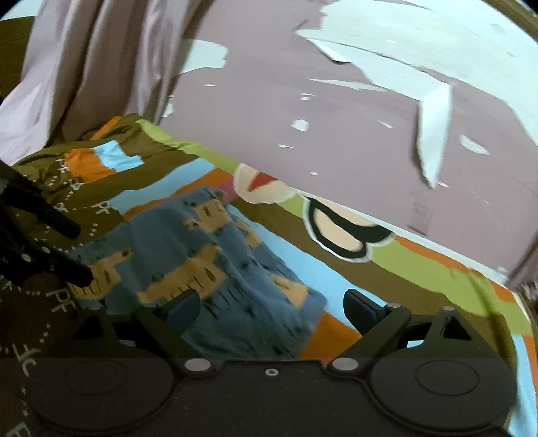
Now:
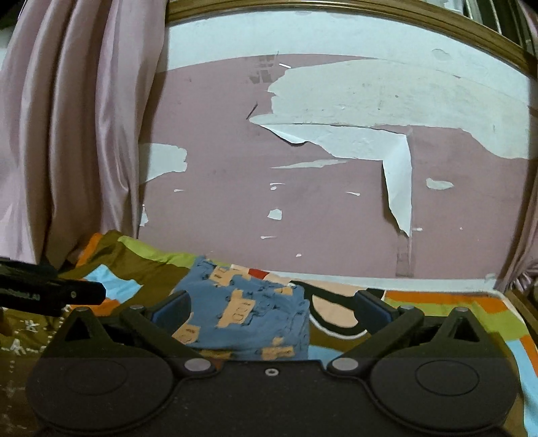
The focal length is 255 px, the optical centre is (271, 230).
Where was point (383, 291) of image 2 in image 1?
[391, 232]
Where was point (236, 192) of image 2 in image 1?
[266, 95]
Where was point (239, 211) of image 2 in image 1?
[265, 114]
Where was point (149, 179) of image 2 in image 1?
[183, 72]
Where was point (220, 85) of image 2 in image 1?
out of view
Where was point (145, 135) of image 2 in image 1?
[190, 32]
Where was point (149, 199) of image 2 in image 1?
[178, 91]
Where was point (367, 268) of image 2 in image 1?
[380, 209]
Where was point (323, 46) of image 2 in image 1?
out of view
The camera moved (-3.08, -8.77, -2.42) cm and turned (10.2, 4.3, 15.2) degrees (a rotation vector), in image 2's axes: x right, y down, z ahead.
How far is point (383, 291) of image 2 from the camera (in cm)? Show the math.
In image 1: (391, 232)
Lens distortion: too large to triangulate
Depth ≈ 43.1 cm
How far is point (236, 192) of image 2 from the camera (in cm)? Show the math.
In image 1: (266, 95)
Lens distortion: too large to triangulate
Depth ≈ 50.2 cm
